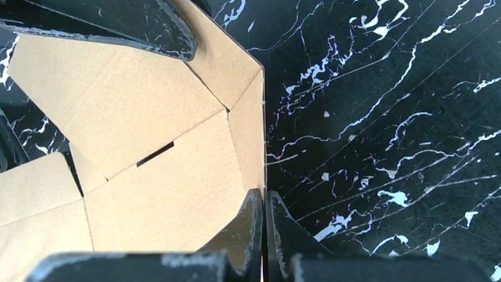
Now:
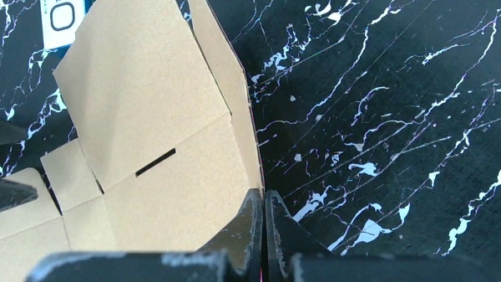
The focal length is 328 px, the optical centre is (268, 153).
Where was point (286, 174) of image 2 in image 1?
[312, 192]
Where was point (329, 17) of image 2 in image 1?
[375, 31]
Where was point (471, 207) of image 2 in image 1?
out of view
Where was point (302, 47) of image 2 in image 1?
[342, 61]
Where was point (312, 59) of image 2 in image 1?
[352, 75]
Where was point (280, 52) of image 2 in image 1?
[318, 64]
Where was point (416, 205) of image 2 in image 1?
[446, 244]
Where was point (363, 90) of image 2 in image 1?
[403, 114]
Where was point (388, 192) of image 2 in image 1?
[418, 225]
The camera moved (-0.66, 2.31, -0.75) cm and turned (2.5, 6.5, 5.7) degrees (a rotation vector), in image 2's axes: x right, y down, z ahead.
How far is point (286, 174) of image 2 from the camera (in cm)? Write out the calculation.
In image 1: (312, 192)
Lens distortion: small
Without the rotation = (312, 192) rotated by (-2.5, -6.5, -5.7) degrees = (279, 203)
Shift in y = 203 - 174 = 29 px
Pixels from centre = 203 - 153 = 50 px
Depth = (focal length * move down - pixels from centre * move ahead) / shift = (328 * 2.31 - 50 * (-0.75)) / 29 = (757.68 - (-37.5)) / 29 = 795.18 / 29 = 27.4 cm
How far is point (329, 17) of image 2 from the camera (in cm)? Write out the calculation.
In image 1: (375, 31)
Lens distortion: small
Without the rotation = (375, 31) rotated by (-2.5, -6.5, -5.7) degrees = (323, 42)
Shift in y = 42 - 17 = 25 px
Pixels from centre = 42 - 153 = -111 px
Depth = (focal length * move down - pixels from centre * move ahead) / shift = (328 * 2.31 - (-111) * (-0.75)) / 25 = (757.68 - 83.25) / 25 = 674.43 / 25 = 27.0 cm
